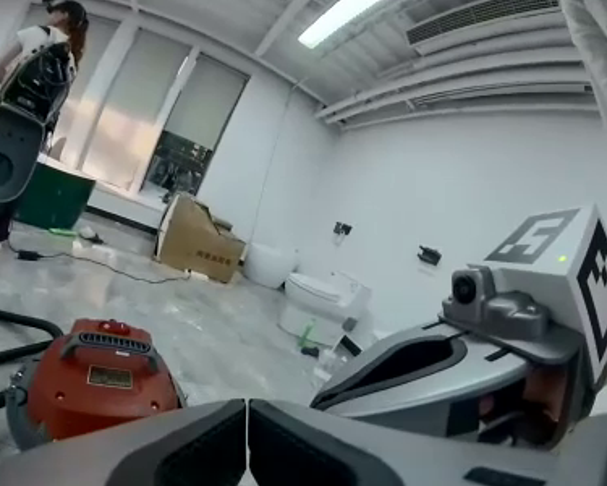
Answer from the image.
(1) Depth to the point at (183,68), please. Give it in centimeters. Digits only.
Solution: 274.4
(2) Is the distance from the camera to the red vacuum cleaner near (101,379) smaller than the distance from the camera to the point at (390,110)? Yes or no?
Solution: Yes
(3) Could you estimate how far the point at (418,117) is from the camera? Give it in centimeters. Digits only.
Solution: 271.2
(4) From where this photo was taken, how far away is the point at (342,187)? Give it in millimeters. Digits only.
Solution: 3337
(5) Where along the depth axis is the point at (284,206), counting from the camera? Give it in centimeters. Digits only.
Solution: 368.9
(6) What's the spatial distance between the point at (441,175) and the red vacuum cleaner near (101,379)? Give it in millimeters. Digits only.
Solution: 2681
